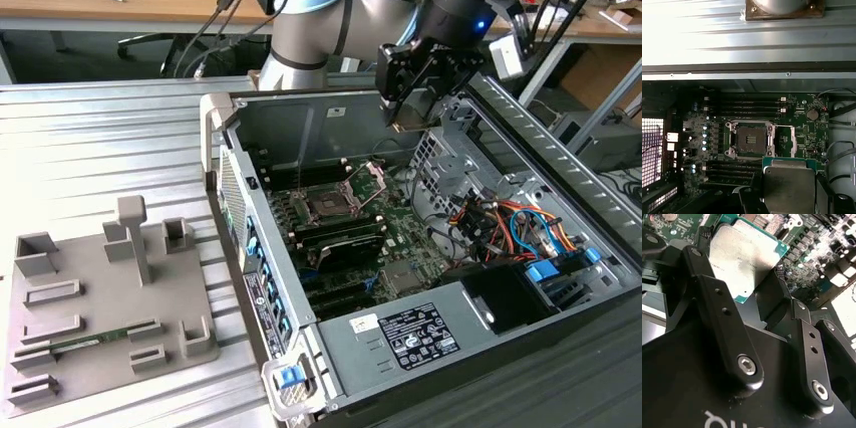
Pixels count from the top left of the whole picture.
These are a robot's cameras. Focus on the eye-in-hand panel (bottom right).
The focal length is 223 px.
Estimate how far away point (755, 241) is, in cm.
14.6
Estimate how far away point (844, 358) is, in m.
0.110
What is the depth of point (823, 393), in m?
0.076
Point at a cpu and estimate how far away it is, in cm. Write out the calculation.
Location: (742, 246)
Endpoints: (711, 241), (764, 274)
Size in the image = √((764 − 711)² + (274 − 241)²) = 62 px
Real size ≈ 4.3 cm
Depth = focal length × real size ÷ size in the image = 223 × 4.3 ÷ 62 = 15.5 cm
